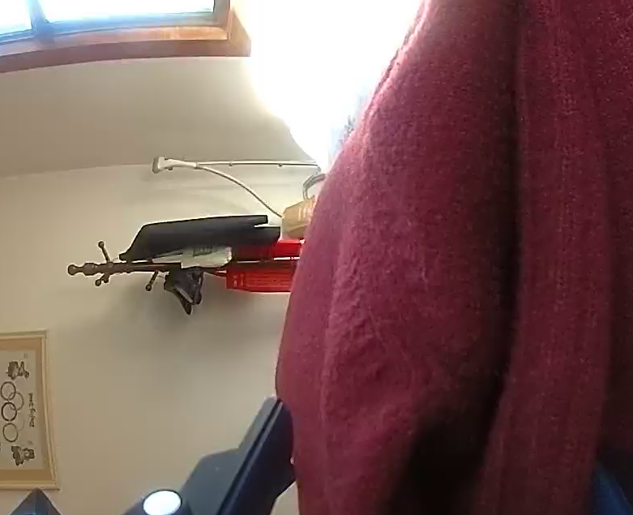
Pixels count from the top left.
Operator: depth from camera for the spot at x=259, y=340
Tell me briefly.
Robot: In this image, the depth of the spot at x=259, y=340 is roughly 2.79 metres.
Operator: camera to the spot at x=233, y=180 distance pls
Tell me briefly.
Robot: Seen from the camera, the spot at x=233, y=180 lies at a depth of 3.05 metres.
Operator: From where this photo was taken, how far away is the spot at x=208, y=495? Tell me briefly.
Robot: The depth of the spot at x=208, y=495 is 0.08 metres.
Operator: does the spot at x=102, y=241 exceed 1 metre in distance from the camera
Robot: Yes
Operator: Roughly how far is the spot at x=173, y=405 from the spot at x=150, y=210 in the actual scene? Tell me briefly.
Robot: The distance separating the spot at x=173, y=405 and the spot at x=150, y=210 is roughly 1.14 metres.
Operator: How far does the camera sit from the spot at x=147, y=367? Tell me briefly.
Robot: The distance between the lens and the spot at x=147, y=367 is 2.62 metres.
